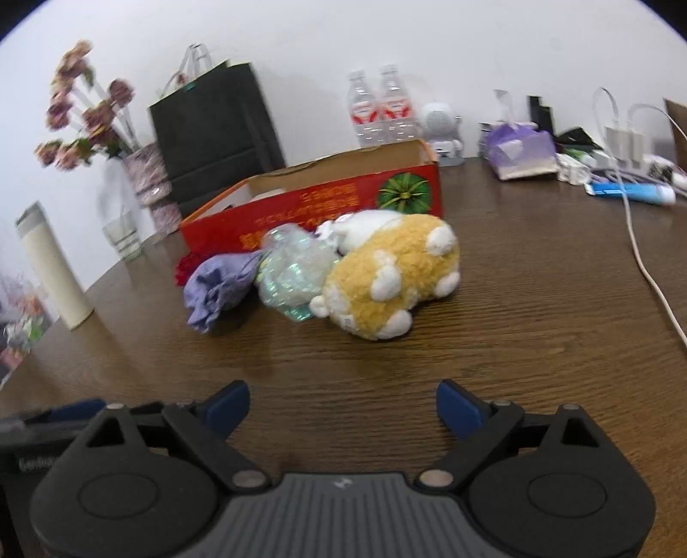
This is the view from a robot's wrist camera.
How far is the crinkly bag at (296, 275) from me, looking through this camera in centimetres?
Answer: 21.9 centimeters.
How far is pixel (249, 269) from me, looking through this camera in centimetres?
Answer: 26.9 centimeters.
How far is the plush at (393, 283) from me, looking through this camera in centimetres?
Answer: 17.9 centimeters.
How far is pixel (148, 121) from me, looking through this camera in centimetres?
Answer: 62.5 centimeters.
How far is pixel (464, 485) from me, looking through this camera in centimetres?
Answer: 5.6 centimeters.
